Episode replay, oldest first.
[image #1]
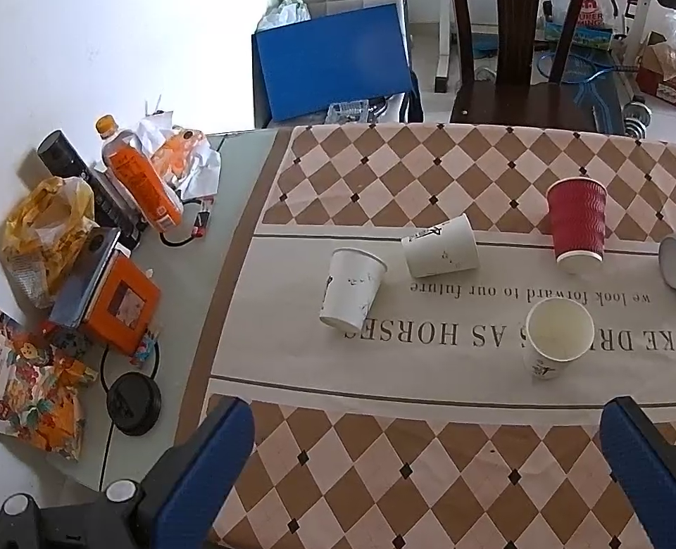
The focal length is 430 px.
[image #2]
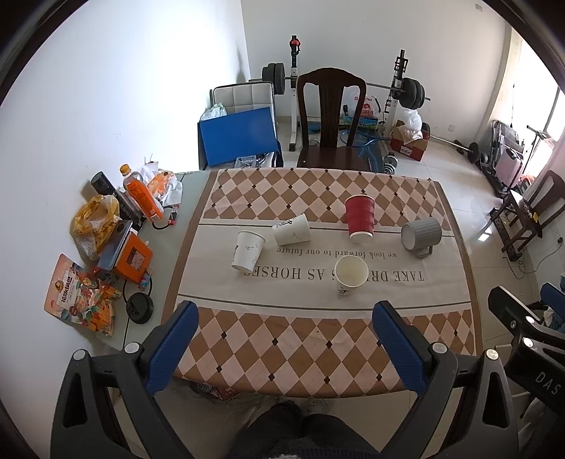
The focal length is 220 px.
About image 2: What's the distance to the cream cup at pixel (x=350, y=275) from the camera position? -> 46.7 cm.
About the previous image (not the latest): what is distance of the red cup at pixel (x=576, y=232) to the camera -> 49.1 cm.
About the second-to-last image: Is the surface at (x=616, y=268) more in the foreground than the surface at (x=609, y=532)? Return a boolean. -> False
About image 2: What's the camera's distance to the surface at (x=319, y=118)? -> 227.0 cm.
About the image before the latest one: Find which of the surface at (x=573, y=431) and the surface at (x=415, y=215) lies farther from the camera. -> The surface at (x=415, y=215).
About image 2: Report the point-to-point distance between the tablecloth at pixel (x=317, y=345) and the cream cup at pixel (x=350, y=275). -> 17.7 cm.
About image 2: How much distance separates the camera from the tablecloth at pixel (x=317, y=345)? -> 44.9 cm.
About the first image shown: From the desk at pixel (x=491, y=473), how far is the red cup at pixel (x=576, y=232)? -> 31.8 cm.
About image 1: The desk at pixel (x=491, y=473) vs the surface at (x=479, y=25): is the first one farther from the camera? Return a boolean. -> False
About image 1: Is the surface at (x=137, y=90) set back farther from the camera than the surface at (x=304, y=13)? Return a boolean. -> False
